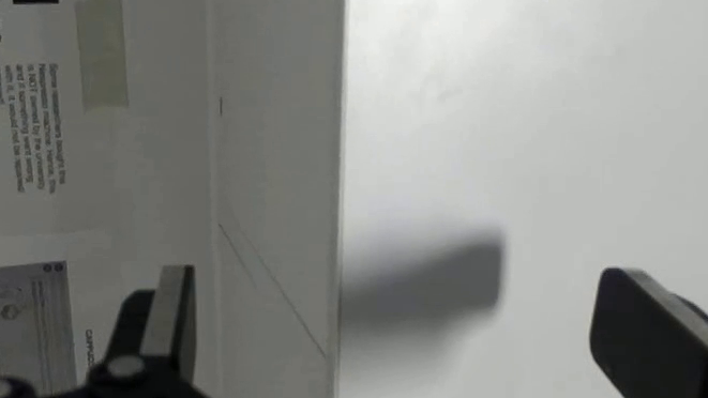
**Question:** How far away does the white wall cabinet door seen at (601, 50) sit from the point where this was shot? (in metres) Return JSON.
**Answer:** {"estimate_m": 0.180}

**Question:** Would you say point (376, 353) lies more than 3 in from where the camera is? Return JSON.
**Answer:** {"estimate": true}

